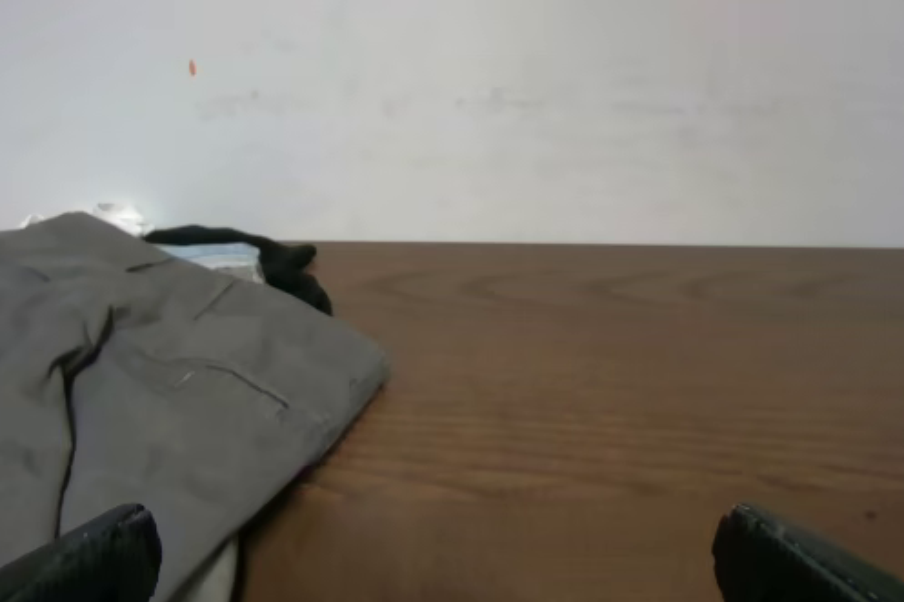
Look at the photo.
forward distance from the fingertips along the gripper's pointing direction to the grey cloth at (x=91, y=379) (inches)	8.8
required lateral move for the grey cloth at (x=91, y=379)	left
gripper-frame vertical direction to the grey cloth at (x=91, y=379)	down
